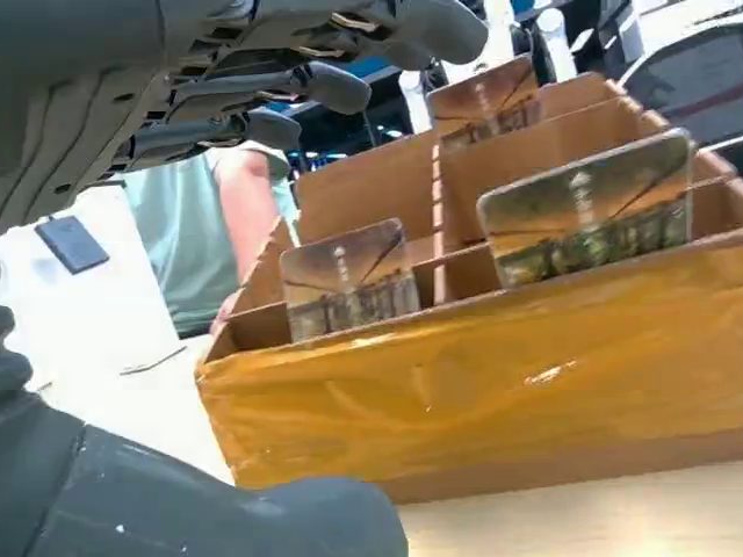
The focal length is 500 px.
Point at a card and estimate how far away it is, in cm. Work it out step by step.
Location: (350, 283)
Endpoints: (285, 295), (410, 264)
Size in pixels = √((410 − 285)² + (295 − 264)²) = 129 px
True size ≈ 5.4 cm
Distance = focal length × true size ÷ size in pixels = 500 × 5.4 ÷ 129 = 20.9 cm
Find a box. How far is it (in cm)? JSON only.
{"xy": [640, 366], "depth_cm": 15.1}
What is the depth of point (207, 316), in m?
1.028
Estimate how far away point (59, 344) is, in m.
0.610
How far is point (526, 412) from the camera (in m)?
0.163
